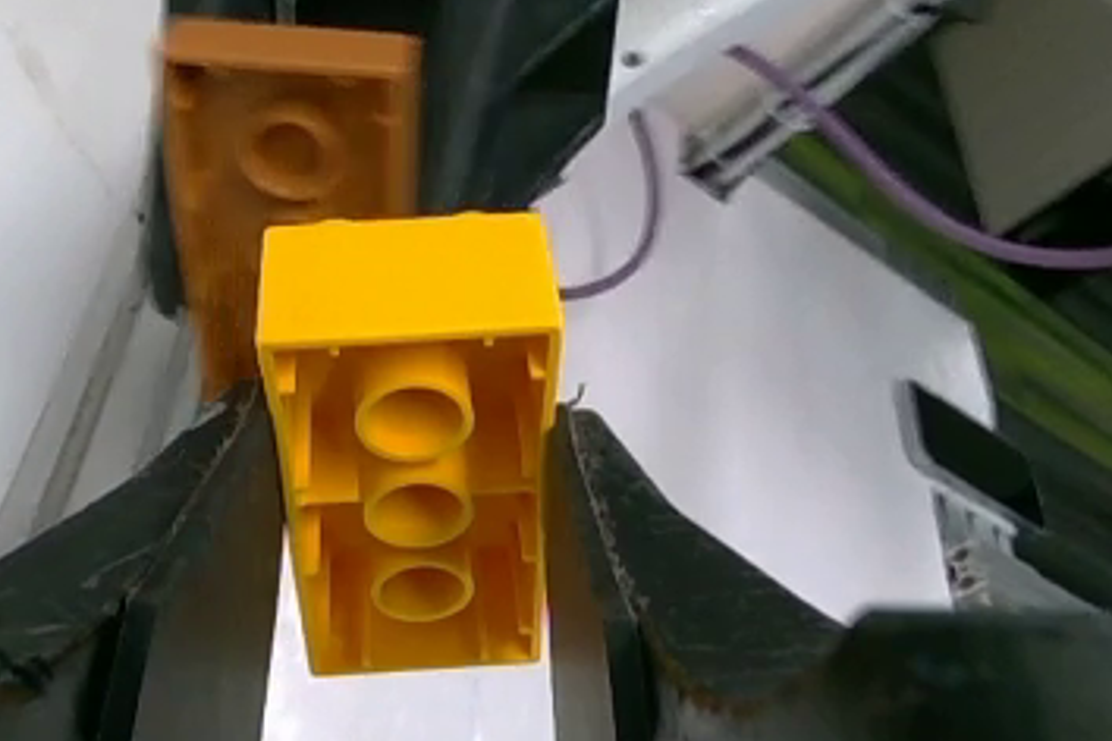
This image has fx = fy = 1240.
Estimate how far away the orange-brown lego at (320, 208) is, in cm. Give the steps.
True span ≈ 3.4 cm
Endpoints: (171, 208), (413, 208)
Span in the image = 413 - 171 = 242 px
Depth = focal length * true span / span in the image = 1240 * 3.4 / 242 = 17.4 cm
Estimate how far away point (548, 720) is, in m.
0.550
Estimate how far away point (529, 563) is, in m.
0.153
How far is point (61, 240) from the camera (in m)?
0.532
